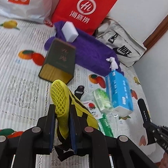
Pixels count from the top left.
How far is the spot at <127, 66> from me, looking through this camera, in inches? approx. 27.6 in
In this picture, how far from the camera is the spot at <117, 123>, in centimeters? approx. 37.2 cm
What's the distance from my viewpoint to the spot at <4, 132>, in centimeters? approx. 16.8 cm
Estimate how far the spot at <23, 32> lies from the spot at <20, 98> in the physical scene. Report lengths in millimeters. approx. 259 mm
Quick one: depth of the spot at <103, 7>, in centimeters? approx. 43.7 cm
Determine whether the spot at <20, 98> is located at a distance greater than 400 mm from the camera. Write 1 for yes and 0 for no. 0
